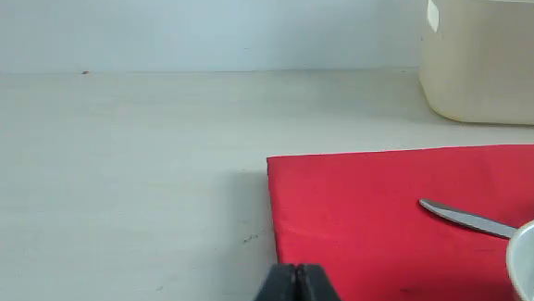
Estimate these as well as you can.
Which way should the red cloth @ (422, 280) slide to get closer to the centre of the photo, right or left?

Left.

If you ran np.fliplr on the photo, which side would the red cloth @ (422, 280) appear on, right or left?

Left.

